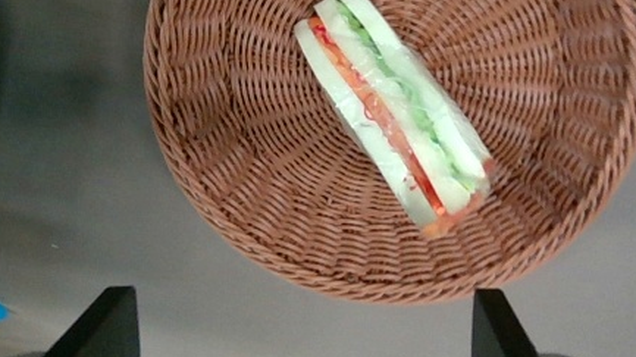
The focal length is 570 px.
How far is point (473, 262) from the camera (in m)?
0.369
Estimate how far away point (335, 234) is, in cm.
39.5
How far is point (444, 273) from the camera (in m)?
0.371
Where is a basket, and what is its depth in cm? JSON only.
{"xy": [246, 196], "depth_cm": 38.1}
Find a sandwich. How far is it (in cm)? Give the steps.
Pixel: (392, 106)
Edge pixels: (354, 136), (434, 81)
Span in pixels = sqrt((434 - 354)**2 + (136 - 81)**2) = 97 px
Real span ~ 5.1 cm
Distance = focal length * real span / span in pixels = 570 * 5.1 / 97 = 30.0 cm
